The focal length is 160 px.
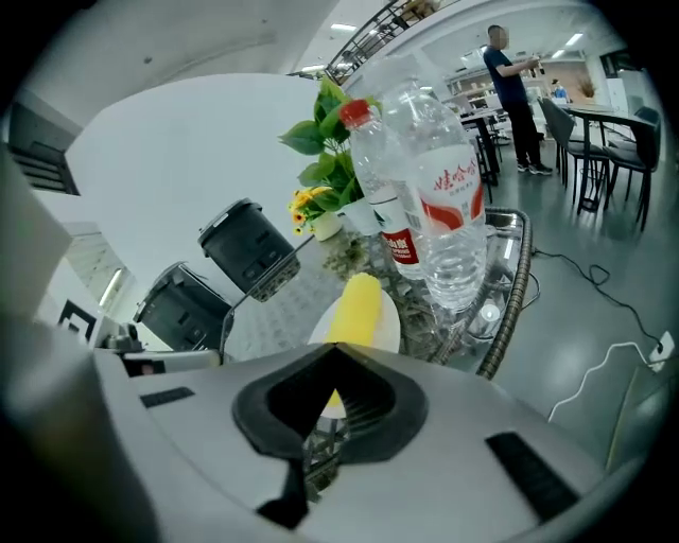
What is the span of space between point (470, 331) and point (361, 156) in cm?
21.9

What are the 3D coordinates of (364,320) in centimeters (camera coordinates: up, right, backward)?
(-5.9, 3.0, -17.4)

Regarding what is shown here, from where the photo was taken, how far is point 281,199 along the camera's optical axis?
1.776 meters

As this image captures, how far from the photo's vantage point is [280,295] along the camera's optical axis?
43.1 cm

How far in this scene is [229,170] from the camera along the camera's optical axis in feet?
4.595

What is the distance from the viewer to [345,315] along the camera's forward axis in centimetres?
18.3

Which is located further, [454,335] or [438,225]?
[454,335]

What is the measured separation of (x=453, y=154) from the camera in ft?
0.236

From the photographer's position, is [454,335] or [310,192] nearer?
[454,335]

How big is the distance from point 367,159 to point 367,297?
0.153 m

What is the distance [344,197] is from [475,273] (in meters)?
0.249

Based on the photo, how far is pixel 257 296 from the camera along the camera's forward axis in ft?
1.662

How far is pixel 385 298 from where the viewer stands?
0.669 ft

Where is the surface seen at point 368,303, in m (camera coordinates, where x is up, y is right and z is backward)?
(-0.042, 0.036, -0.184)

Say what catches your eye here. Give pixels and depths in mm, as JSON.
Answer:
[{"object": "plate", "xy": [386, 328], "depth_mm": 173}]

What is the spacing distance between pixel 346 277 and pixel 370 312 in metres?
0.158

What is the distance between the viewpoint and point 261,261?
1206 mm

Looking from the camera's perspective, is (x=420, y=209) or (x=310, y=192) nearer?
(x=420, y=209)
